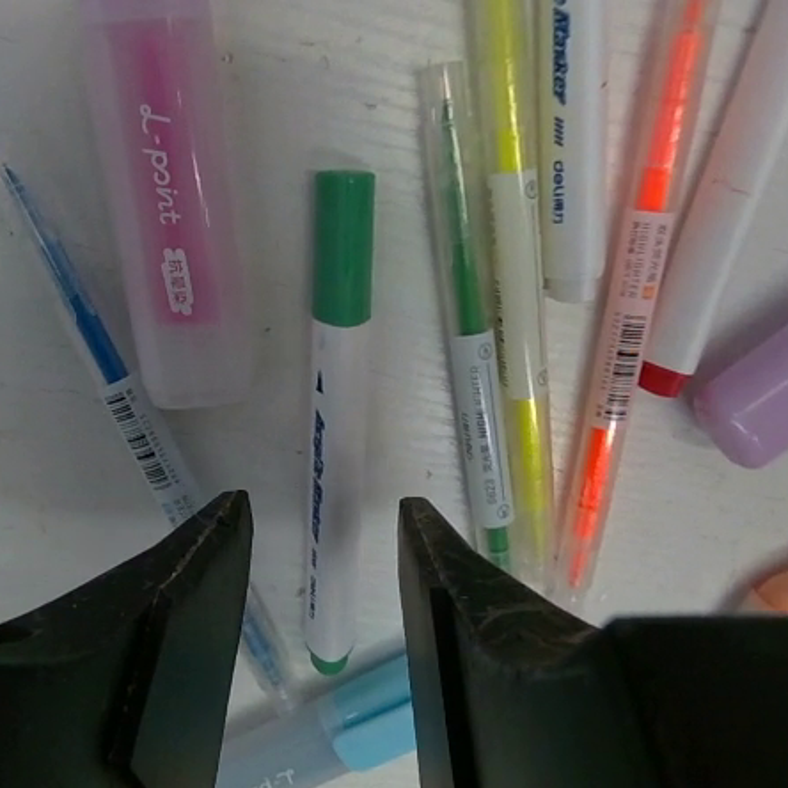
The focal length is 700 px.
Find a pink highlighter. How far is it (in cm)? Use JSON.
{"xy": [153, 57], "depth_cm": 12.3}
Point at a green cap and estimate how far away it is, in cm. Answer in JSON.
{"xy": [346, 194], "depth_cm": 13.8}
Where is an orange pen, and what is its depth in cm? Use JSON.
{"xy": [677, 75], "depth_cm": 13.5}
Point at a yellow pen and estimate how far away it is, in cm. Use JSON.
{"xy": [499, 31], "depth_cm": 13.3}
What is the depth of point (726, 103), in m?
0.14
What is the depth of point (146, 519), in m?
0.17
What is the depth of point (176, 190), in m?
0.13
